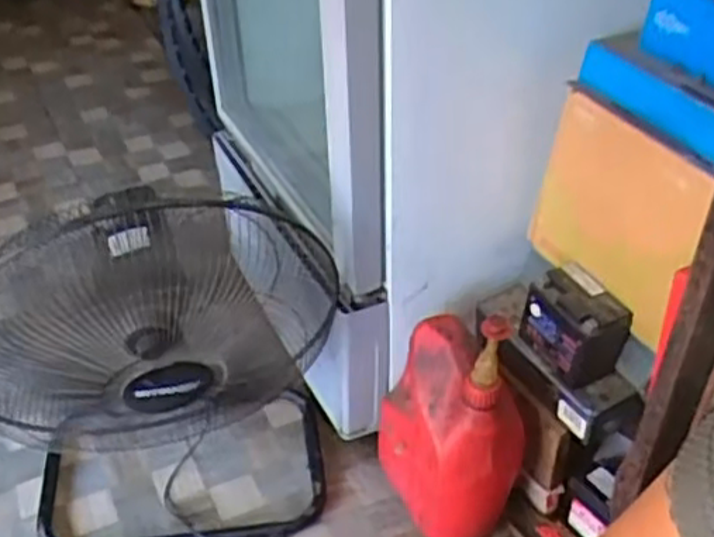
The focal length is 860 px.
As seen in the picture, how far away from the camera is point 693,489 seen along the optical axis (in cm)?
33.8

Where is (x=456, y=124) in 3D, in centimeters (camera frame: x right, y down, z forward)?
(13.4, -19.2, 116.2)

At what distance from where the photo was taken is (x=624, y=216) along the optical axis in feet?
3.31

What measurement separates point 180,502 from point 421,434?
16.88 inches

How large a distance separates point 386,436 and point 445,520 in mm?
159

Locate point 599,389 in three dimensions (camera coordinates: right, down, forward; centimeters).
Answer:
(30.3, 15.2, 107.8)

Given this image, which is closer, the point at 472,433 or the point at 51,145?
the point at 472,433

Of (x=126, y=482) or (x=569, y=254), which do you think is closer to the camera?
(x=569, y=254)

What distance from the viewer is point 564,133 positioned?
1033 millimetres

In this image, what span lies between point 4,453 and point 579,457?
877 mm

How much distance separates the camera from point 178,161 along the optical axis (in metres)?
1.93

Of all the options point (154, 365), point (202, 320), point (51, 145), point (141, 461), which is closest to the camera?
point (154, 365)

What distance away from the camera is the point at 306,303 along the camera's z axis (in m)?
1.16

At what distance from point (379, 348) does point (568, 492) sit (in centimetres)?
33.3

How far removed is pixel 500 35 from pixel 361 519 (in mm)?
709

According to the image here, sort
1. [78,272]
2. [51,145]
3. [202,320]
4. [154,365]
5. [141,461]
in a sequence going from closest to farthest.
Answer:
[78,272], [154,365], [202,320], [141,461], [51,145]

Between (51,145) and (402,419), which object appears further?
(51,145)

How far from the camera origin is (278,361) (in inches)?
49.43

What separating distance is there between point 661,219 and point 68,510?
36.99 inches

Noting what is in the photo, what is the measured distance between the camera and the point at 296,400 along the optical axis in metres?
1.40

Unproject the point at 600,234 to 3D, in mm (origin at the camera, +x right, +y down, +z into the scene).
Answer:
(293, -40, 1043)

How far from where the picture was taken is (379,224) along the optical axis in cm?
107.0

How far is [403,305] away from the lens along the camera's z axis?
120.8cm
